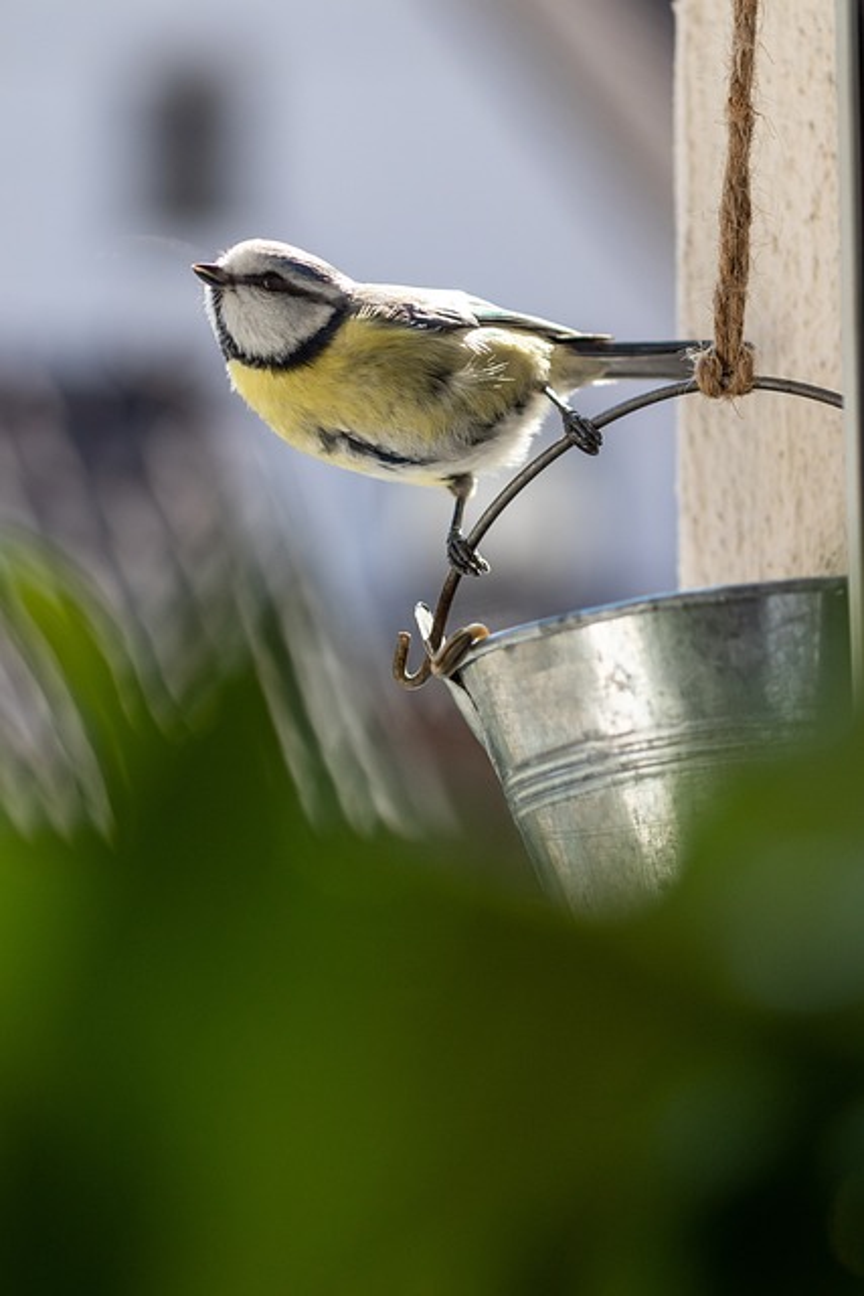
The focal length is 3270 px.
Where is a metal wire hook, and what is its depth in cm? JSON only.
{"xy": [510, 491], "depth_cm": 64.2}
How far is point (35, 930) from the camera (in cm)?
33.8
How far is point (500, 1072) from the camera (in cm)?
33.7
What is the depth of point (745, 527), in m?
0.744
